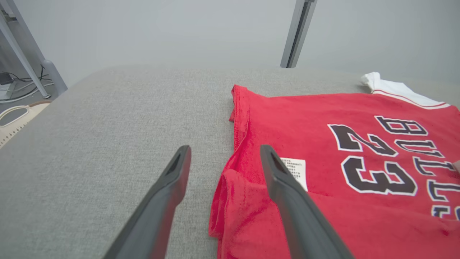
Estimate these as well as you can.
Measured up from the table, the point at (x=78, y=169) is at 0.0 cm.
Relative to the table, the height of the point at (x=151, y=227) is 9.2 cm.
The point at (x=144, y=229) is 9.3 cm above the table.
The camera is 15.5 cm above the table.
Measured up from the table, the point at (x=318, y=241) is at 9.2 cm.
